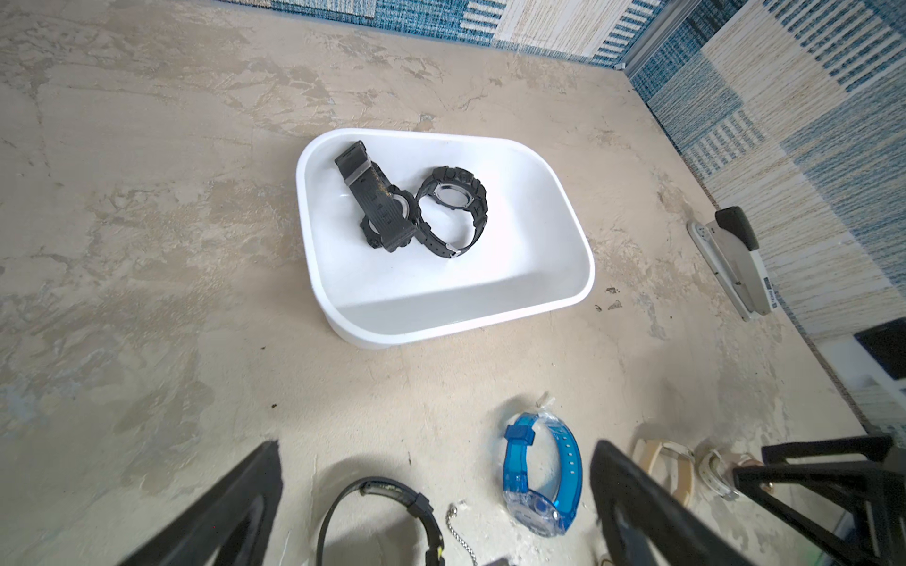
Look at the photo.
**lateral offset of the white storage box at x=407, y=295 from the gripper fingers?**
Left 2.6 centimeters.

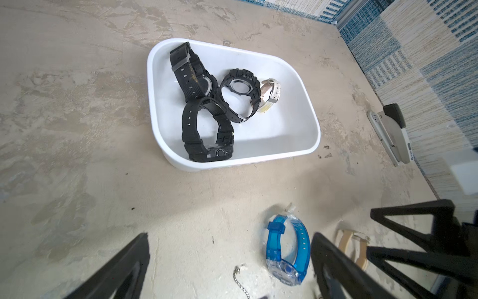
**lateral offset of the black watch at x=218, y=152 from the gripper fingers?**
Left 1.5 centimeters.

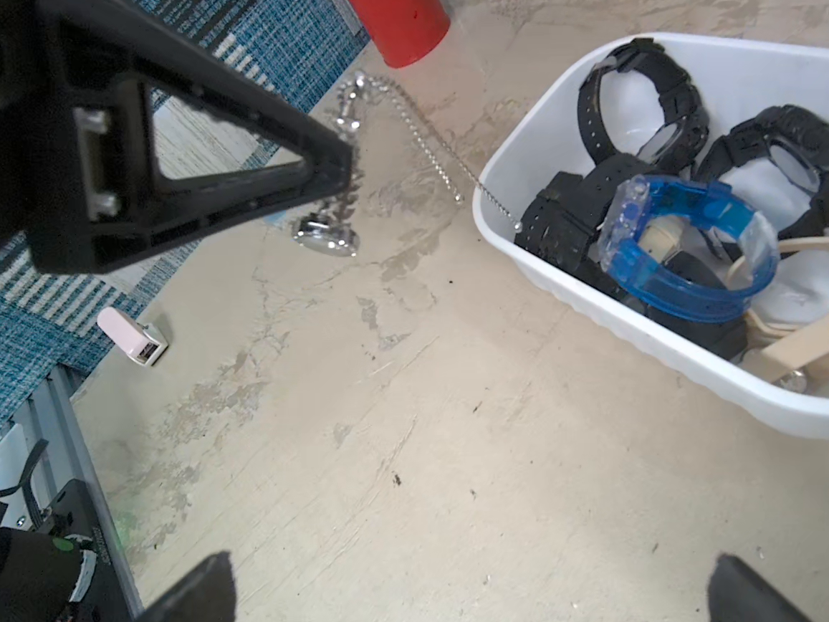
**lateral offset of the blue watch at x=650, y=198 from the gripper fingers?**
Right 8.2 centimeters.

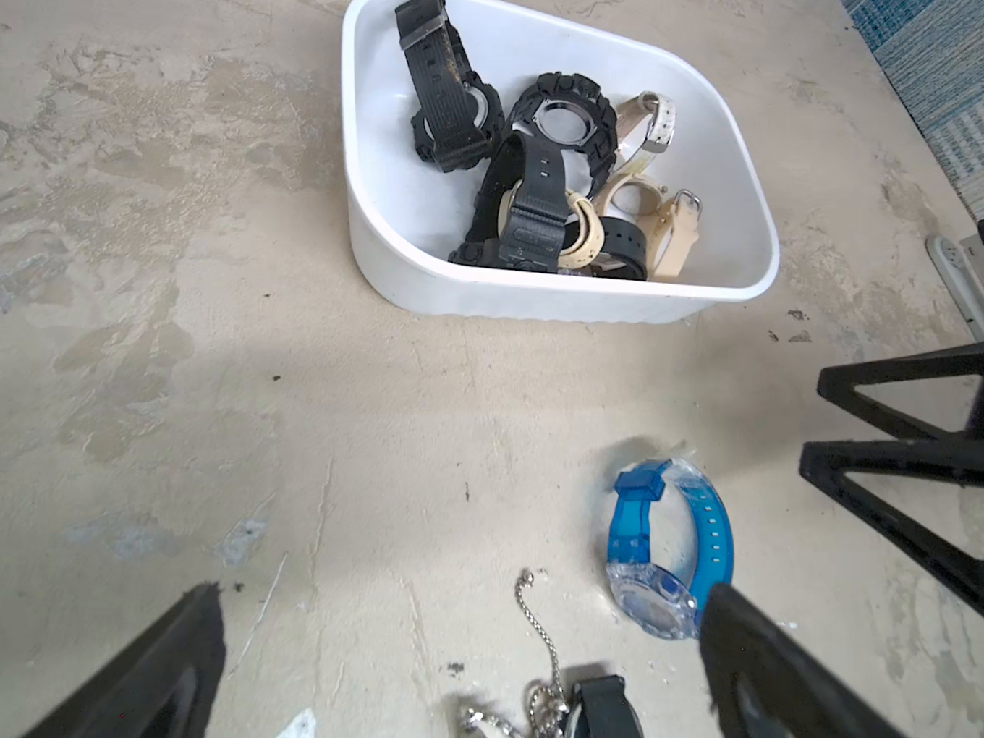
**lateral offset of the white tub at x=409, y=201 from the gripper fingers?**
Left 3.1 centimeters.

